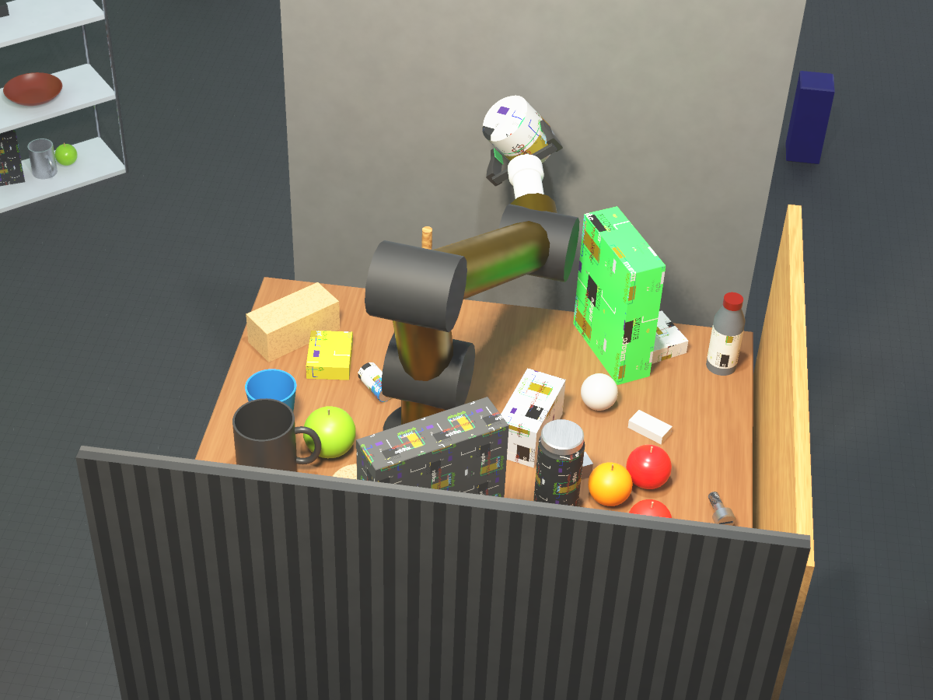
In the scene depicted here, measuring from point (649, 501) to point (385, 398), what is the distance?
1.498 feet

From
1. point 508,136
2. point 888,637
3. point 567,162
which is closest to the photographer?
point 508,136

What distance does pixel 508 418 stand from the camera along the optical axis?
7.509ft

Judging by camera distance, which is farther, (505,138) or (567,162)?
(567,162)

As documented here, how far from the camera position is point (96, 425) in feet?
11.663

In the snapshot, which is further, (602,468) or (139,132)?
(139,132)

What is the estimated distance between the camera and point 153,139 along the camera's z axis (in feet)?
14.503

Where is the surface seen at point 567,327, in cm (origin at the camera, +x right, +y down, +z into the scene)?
(16.4, -3.7, 256.0)

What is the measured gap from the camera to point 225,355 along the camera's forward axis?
374.8cm

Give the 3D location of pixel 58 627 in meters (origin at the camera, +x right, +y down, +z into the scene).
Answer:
(-0.812, 0.552, 3.125)

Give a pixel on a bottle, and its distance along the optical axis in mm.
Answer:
(726,336), 2429 mm

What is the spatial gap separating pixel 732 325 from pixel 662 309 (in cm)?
46.1

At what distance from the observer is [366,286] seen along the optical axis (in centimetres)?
202.3

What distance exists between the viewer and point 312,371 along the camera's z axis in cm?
243.6

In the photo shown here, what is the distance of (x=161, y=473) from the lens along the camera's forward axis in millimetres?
1799

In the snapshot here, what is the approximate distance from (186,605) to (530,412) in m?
0.605

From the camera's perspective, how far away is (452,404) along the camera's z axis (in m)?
2.205

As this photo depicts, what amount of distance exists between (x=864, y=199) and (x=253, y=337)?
235.4 centimetres
